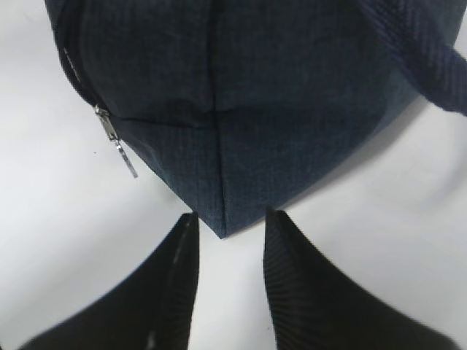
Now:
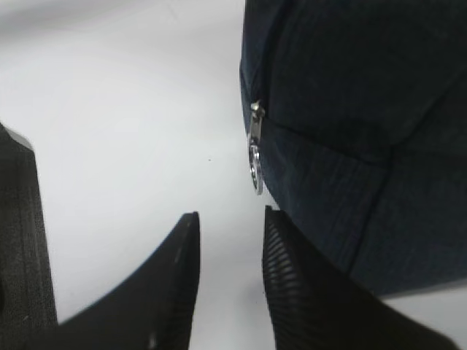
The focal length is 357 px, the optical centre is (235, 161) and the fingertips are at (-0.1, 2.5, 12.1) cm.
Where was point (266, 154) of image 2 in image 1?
[131, 142]
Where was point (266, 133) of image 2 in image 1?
[119, 127]
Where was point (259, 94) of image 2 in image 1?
[94, 99]
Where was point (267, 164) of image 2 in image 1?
[136, 149]
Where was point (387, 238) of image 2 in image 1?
[239, 179]
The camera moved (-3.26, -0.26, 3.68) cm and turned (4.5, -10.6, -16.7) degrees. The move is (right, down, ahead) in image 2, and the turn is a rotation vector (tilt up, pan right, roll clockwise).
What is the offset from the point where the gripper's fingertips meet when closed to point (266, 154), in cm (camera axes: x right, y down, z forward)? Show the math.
Same point in image 1: (131, 142)
Lens distortion: small
Without the rotation = (131, 142) rotated by (-4.5, 10.6, 16.7) degrees = (205, 151)
Shift in x = 205 − 266 = -61 px
Pixels from centre = 205 − 235 = -30 px
Depth = (focal length × move right − pixels from centre × move ahead) / shift = (357 × (-3.26) − (-30) × 3.68) / (-61) = (-1163.82 − (-110.4)) / (-61) = -1053.42 / (-61) = 17.3 cm
Right of the camera = (x − centre x) × depth / focal length = (266 − 235) × 17.3 / 357 = 1.5 cm
Down from the camera = (y − centre y) × depth / focal length = (154 − 161) × 17.3 / 357 = -0.3 cm
From the fingertips = (right, down, depth) − fingertips = (1.5, -0.3, 17.3) − (-0.1, 2.5, 12.1) = (1.6, -2.8, 5.2) cm
Is that point where the fingertips would close? no
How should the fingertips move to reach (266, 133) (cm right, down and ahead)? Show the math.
Same point in image 1: (119, 127)
Lens distortion: small
Without the rotation = (119, 127) rotated by (-4.5, 10.6, 16.7) degrees = (198, 134)
Shift in x = 198 − 266 = -68 px
Pixels from centre = 198 − 235 = -37 px
Depth = (focal length × move right − pixels from centre × move ahead) / shift = (357 × (-3.26) − (-37) × 3.68) / (-68) = (-1163.82 − (-136.16)) / (-68) = -1027.66 / (-68) = 15.1 cm
Right of the camera = (x − centre x) × depth / focal length = (266 − 235) × 15.1 / 357 = 1.3 cm
Down from the camera = (y − centre y) × depth / focal length = (133 − 161) × 15.1 / 357 = -1.2 cm
From the fingertips = (right, down, depth) − fingertips = (1.3, -1.2, 15.1) − (-0.1, 2.5, 12.1) = (1.4, -3.7, 3.0) cm
Is that point where the fingertips would close? no
